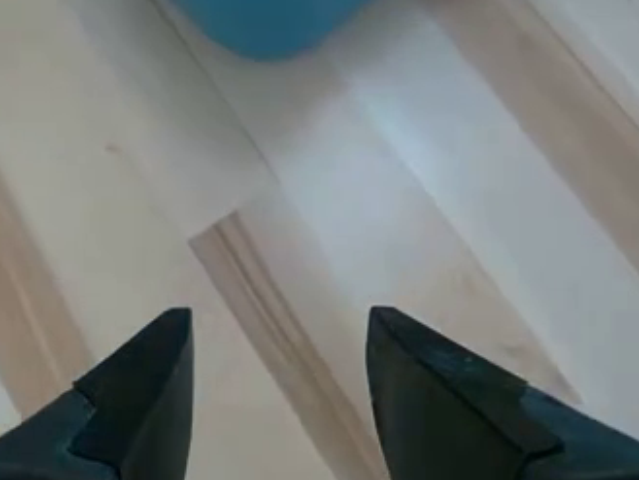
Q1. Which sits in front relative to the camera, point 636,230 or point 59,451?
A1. Point 59,451.

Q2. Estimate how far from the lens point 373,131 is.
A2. Roughly 25.2 centimetres.

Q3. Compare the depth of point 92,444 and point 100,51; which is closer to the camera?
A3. Point 92,444.

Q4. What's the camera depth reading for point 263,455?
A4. Roughly 22.8 centimetres.

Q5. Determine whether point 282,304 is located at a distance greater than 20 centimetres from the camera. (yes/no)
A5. Yes.

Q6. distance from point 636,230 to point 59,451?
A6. Roughly 23.6 centimetres.

